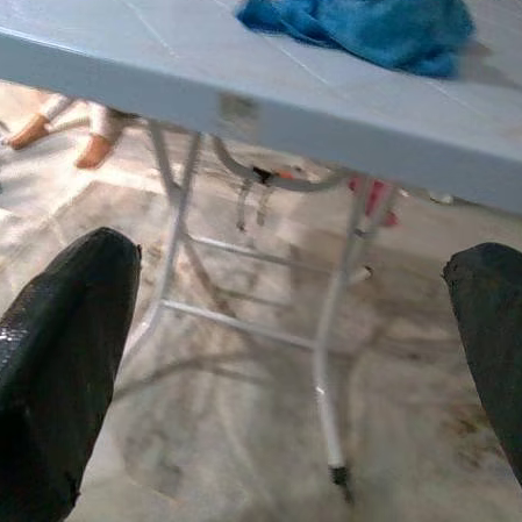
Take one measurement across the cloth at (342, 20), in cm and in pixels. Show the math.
Real size ~ 19.6 cm
Endpoints: (240, 20), (471, 20)
Size in the image = 471 - 240 = 231 px
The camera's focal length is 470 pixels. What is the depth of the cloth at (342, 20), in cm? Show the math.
Depth = focal length * real size / size in the image = 470 * 19.6 / 231 = 39.9 cm
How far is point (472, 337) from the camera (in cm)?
9.1
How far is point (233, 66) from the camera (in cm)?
32.8
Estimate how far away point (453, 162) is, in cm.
30.3
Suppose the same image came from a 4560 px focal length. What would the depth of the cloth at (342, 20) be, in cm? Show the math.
Depth = focal length * real size / size in the image = 4560 * 19.6 / 231 = 386.9 cm
